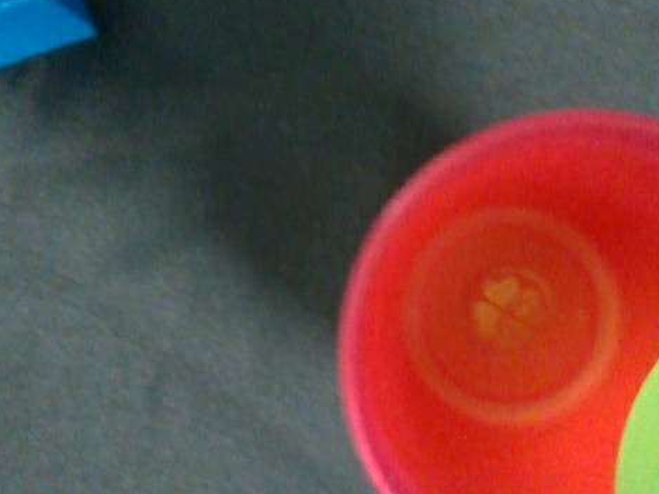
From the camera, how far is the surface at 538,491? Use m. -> 0.172 meters
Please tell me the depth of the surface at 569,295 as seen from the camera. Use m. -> 0.213 meters
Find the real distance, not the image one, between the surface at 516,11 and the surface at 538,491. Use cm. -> 12.7 centimeters
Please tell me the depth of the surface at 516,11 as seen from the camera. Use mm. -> 229 millimeters
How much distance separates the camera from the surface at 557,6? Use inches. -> 9.0 inches
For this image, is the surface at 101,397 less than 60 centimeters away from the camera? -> yes
